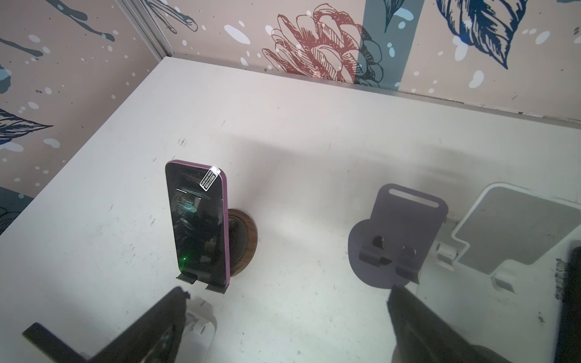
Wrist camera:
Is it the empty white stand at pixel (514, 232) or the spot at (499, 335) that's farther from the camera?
the spot at (499, 335)
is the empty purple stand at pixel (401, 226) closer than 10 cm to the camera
no
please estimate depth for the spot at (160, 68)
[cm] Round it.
roughly 54 cm
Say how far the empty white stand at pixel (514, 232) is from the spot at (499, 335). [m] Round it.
roughly 0.12 m
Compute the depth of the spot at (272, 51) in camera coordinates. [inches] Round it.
roughly 19 in
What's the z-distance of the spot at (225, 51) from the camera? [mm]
roughly 523 mm
